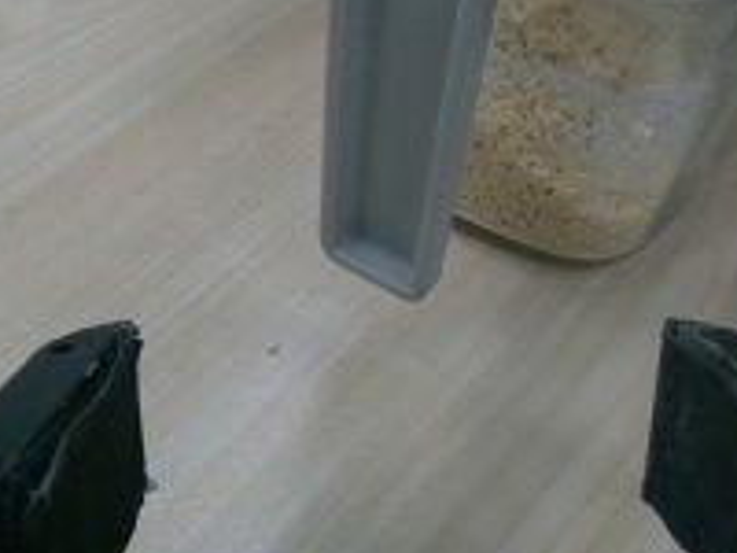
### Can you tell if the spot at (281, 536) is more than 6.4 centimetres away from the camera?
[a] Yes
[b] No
[a] Yes

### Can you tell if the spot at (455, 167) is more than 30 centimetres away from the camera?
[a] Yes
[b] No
[b] No

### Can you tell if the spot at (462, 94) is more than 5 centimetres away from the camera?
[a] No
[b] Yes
[b] Yes

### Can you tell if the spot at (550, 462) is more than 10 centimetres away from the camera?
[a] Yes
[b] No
[a] Yes

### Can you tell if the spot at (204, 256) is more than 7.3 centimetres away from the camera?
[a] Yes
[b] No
[a] Yes

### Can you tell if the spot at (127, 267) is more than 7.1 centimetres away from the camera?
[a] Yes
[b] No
[a] Yes

